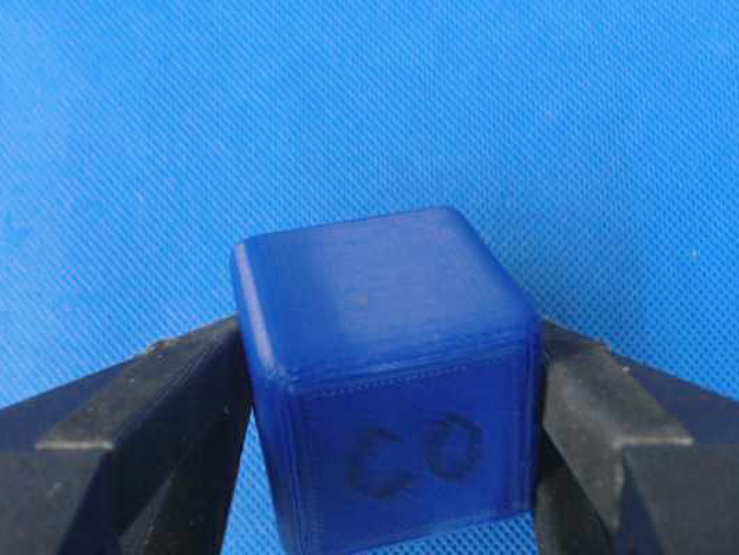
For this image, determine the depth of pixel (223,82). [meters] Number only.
0.191
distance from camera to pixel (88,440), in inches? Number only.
3.6
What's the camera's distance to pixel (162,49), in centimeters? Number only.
19.3
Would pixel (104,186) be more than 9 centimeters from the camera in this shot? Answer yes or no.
Yes
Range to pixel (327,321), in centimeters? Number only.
11.5
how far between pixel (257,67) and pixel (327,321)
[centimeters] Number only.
9.3
